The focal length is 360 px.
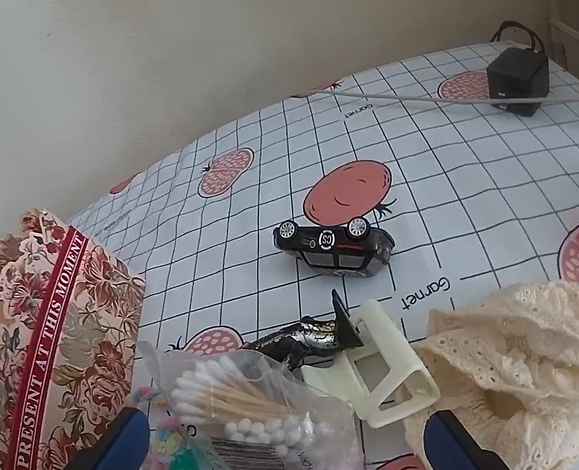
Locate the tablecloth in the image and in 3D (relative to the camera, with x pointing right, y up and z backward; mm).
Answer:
[482,178], at (129, 44, -218)

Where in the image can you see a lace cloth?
(522,365)

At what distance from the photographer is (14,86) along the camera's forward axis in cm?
39.7

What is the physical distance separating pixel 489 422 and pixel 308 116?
32.4cm

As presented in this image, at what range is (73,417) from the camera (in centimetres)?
17.0

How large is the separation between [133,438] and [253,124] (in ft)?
1.198

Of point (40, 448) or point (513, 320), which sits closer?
point (513, 320)

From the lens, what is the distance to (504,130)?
24.0 cm

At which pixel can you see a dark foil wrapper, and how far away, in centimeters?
(301, 341), 15.5 centimeters

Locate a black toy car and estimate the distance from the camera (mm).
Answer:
(333, 245), 197 mm

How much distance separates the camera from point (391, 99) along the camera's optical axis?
32.4cm

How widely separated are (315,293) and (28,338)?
0.183m

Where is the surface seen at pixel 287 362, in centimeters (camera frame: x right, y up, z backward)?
(-0.1, -5.5, -14.8)

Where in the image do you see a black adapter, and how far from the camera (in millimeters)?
(517, 74), 223 millimeters

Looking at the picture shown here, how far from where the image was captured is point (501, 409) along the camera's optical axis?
11.1 cm

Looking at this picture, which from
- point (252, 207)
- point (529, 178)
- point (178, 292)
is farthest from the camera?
point (252, 207)

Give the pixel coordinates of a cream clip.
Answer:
(389, 365)

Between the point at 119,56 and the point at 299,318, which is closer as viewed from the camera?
the point at 299,318

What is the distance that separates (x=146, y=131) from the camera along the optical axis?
497mm

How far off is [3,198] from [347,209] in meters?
0.670

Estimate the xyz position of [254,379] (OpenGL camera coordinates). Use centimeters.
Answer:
(-1.3, -5.4, -12.5)

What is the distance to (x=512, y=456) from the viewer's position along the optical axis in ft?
0.292

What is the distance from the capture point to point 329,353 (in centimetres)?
15.3
